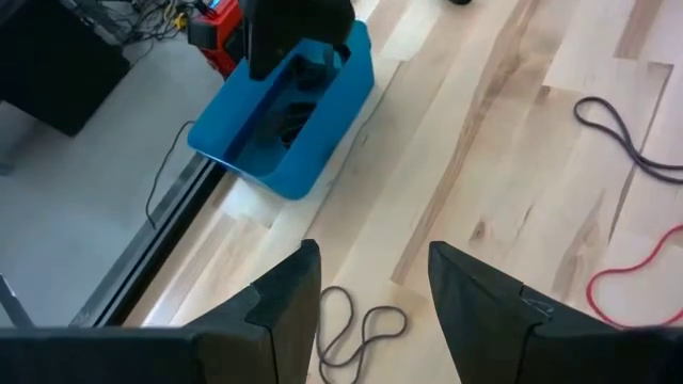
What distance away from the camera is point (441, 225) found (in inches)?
11.47

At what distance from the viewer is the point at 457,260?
0.089 metres

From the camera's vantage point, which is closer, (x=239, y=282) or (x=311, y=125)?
(x=311, y=125)

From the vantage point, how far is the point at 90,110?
6.989 ft

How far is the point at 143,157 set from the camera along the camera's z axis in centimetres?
181.8

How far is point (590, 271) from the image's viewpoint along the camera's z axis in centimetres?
24.2

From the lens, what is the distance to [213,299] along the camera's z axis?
33.3 centimetres

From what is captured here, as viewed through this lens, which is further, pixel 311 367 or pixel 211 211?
pixel 211 211

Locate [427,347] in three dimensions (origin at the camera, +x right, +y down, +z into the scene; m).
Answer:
(0.062, 0.113, 0.256)

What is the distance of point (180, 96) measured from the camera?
6.352 feet

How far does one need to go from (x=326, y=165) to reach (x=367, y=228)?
8.5 cm

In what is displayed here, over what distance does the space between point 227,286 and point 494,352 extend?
1.008 feet

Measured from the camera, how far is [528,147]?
29.4 cm

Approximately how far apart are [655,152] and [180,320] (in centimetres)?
43.2

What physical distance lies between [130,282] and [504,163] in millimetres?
383

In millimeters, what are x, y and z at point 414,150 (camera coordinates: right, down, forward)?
(67, -42, 330)

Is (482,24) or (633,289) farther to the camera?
(482,24)
